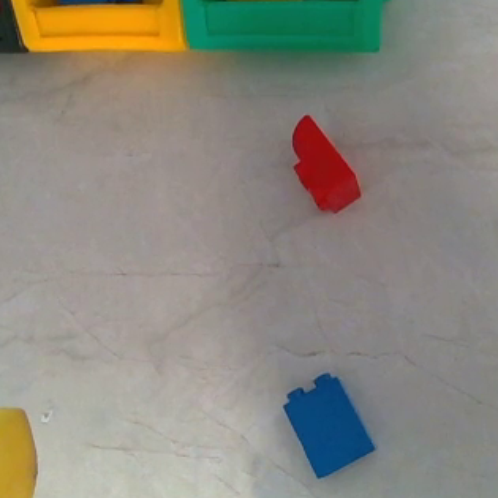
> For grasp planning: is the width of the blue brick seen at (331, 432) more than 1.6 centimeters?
yes
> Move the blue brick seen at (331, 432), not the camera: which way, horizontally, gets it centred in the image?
left
